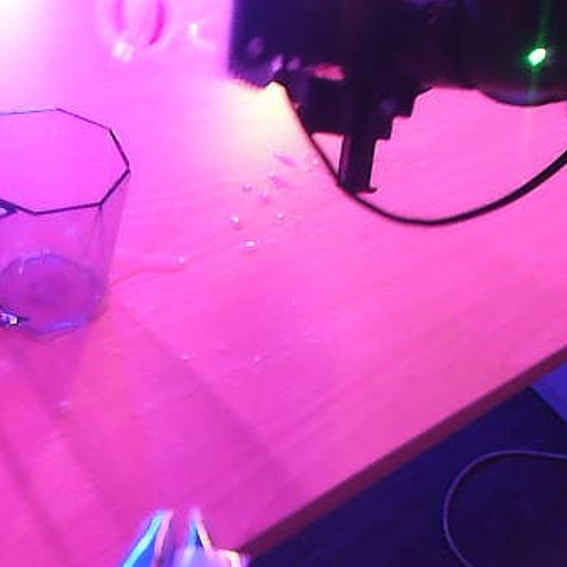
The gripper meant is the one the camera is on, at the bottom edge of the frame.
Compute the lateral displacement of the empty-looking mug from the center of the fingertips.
Relative to the jaws, the side-to-side position of the empty-looking mug is 92 mm left.
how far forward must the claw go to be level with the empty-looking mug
The approach-axis offset between the TCP and the empty-looking mug is 251 mm.
